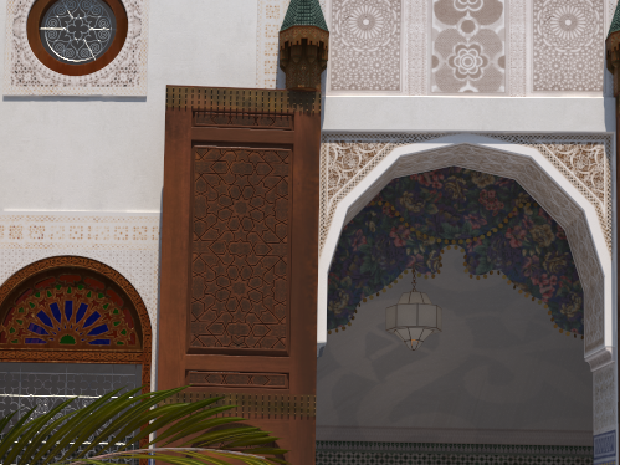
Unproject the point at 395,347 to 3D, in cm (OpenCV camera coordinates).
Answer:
(50, 67, 635)

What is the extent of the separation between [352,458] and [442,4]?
110 inches

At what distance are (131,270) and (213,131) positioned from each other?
591mm

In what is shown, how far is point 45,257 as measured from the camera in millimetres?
4064

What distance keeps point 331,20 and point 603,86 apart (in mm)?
1040

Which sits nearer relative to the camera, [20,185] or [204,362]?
[204,362]

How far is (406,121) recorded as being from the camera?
13.9 ft

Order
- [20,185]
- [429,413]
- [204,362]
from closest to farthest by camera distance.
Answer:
[204,362], [20,185], [429,413]

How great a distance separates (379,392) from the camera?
6.28 meters

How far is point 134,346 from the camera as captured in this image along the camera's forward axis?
4008 millimetres

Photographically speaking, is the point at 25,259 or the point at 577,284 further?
the point at 577,284

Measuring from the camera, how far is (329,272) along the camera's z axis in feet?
14.4

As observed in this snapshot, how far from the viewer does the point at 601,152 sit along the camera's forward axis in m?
4.23

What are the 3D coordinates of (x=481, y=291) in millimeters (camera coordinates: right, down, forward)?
(991, 352, 6458)

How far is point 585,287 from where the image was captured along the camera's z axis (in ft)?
14.2

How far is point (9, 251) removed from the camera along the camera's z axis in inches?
160

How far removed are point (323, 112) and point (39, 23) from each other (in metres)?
1.15

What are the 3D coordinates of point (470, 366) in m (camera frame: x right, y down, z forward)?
(0.92, 0.77, 6.34)

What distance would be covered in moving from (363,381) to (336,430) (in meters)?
0.33

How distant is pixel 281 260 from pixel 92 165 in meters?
0.81

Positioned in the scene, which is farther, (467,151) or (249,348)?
(467,151)

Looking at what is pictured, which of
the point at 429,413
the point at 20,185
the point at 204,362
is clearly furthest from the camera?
the point at 429,413

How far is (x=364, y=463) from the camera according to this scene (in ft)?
20.3
